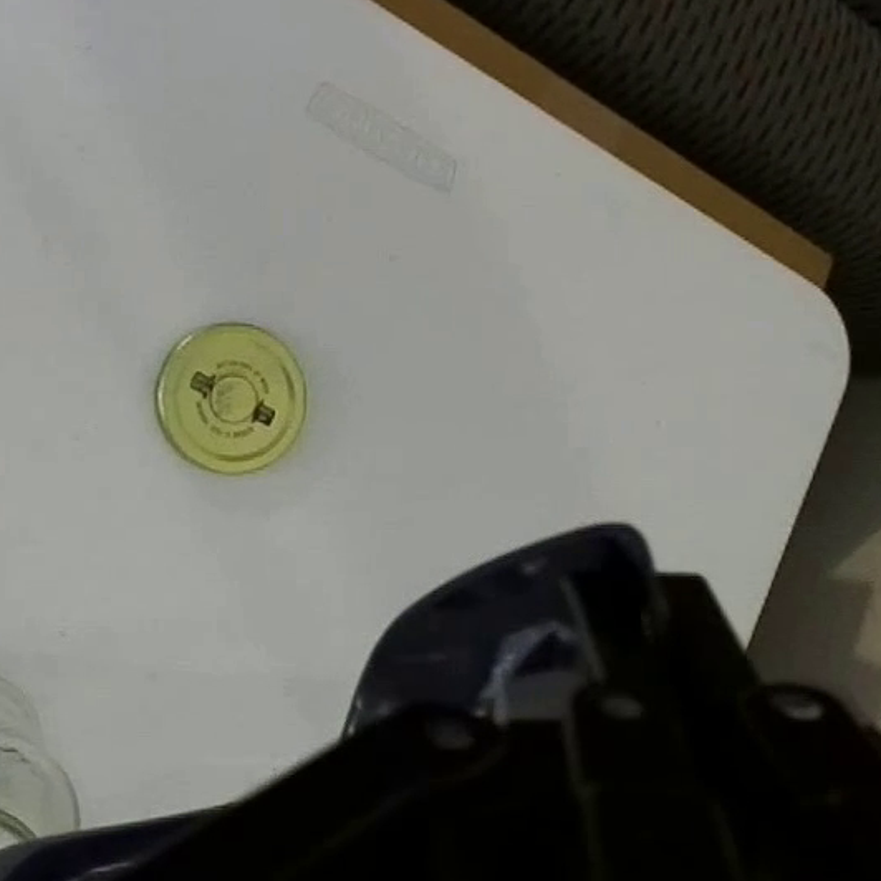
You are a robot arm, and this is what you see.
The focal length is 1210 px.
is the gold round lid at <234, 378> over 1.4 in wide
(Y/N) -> Y.
